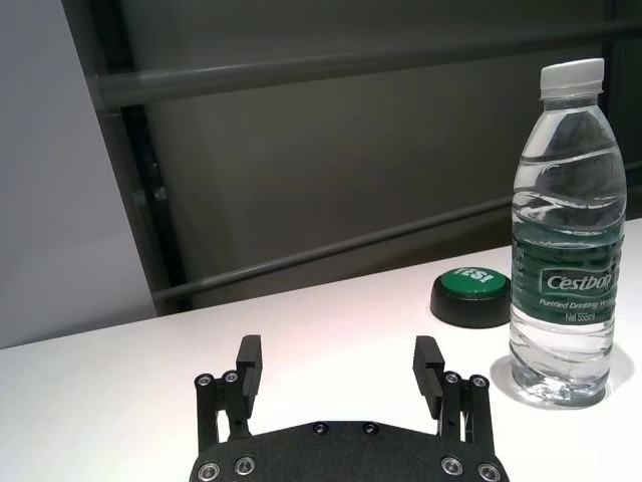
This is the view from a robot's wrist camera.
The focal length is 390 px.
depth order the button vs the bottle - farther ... button
